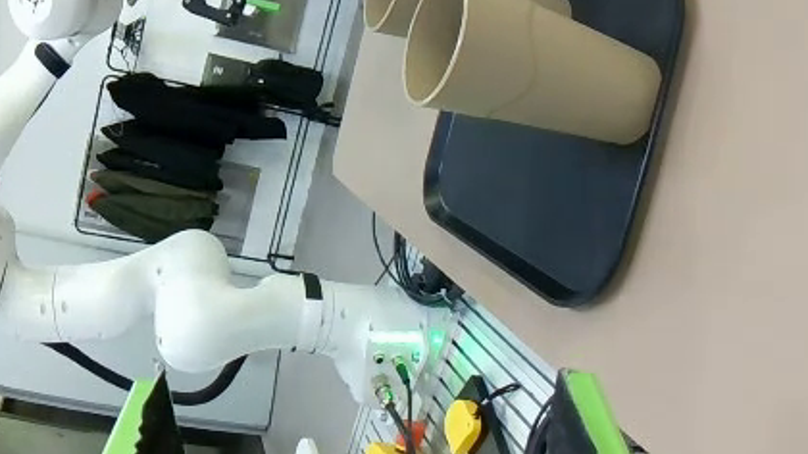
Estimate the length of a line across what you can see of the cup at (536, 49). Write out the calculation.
True size ~ 7.3 cm
Endpoints: (518, 122), (547, 8)
Apparent size = sqrt((547 - 518)**2 + (122 - 8)**2) = 118 px
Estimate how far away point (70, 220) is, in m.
4.203
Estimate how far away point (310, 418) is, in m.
3.840
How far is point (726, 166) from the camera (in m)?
0.369
